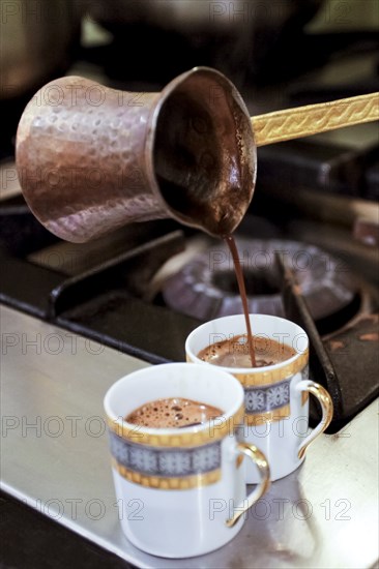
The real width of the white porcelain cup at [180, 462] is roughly 5 cm.
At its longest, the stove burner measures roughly 11 cm.
